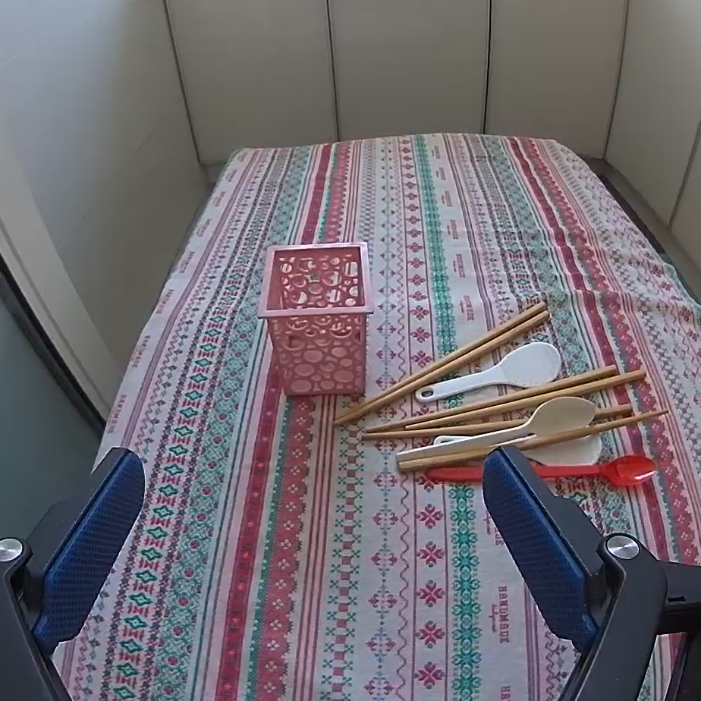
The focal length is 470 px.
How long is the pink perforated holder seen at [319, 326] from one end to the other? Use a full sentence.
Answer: The longest visible dimension of the pink perforated holder seen at [319, 326] is 12.2 centimetres.
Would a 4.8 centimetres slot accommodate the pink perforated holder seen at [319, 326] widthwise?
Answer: no
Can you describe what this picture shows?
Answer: A two-fingered gripper faces a table with a patterned striped cloth, where an empty pink perforated holder stands beside a pile of wooden chopsticks, pale spoons and a red spoon.
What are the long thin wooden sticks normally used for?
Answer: They look like chopsticks, which are used for picking up food.
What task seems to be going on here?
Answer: The gripper seems to be about to put the utensils into the pink holder.
